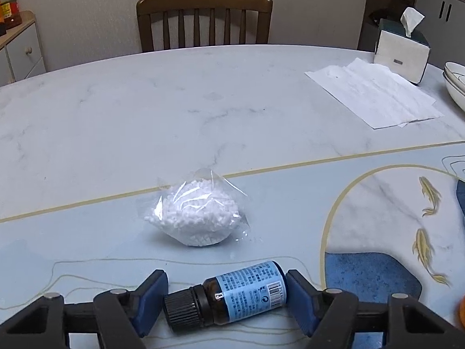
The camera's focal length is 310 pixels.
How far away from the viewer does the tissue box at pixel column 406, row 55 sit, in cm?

38.2 cm

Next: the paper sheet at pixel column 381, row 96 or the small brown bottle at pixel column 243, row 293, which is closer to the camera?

The small brown bottle

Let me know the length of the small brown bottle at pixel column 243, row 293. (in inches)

2.3 in

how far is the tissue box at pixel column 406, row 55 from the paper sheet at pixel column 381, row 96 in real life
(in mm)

133 mm

